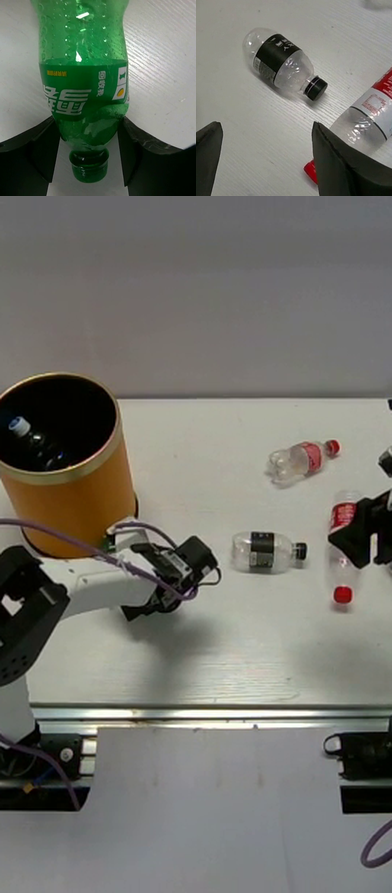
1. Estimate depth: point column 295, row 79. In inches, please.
13.8
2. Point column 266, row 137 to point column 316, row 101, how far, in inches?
3.6
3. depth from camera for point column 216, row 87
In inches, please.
15.8
